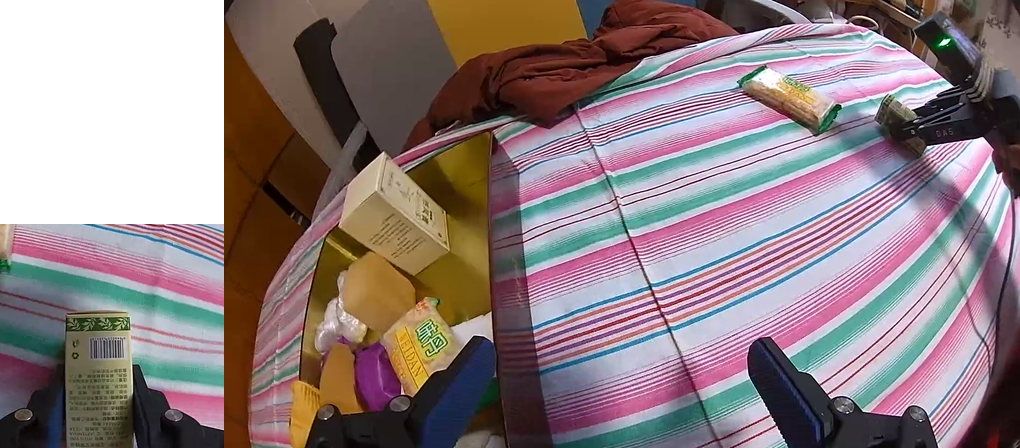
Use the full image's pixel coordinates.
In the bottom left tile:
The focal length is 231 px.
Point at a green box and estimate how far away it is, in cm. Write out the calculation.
Location: (97, 385)
Edges: (64, 388), (133, 387)
Span in pixels = sqrt((133 - 64)^2 + (388 - 387)^2) = 69 px
True span ≈ 3.1 cm
Depth = focal length * true span / span in pixels = 231 * 3.1 / 69 = 10.4 cm
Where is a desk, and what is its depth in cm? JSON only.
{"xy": [178, 242], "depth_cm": 16.8}
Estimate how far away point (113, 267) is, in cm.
15.2
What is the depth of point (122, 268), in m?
0.153
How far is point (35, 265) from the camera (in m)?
0.146
